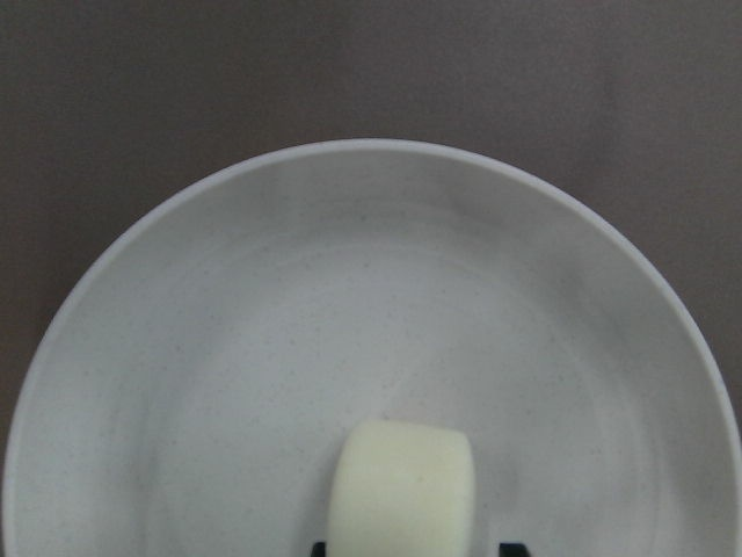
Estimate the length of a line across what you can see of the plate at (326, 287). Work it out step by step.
Real size ≈ 17.7 cm
Edges: (38, 348), (707, 348)
Apparent size = 707 − 38 = 669 px
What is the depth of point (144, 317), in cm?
15.1
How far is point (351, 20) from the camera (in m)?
0.17
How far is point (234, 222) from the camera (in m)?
0.15
